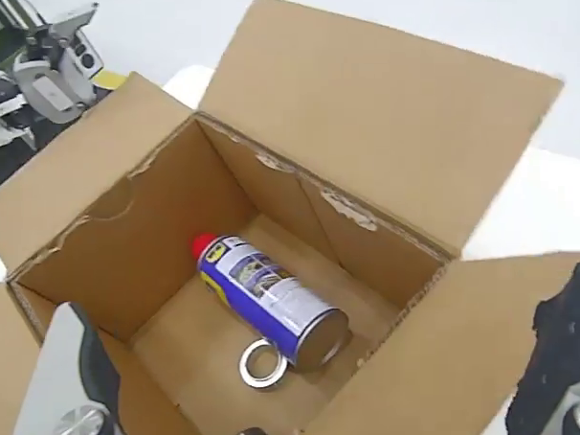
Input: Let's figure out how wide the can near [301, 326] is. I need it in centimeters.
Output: 6 centimeters
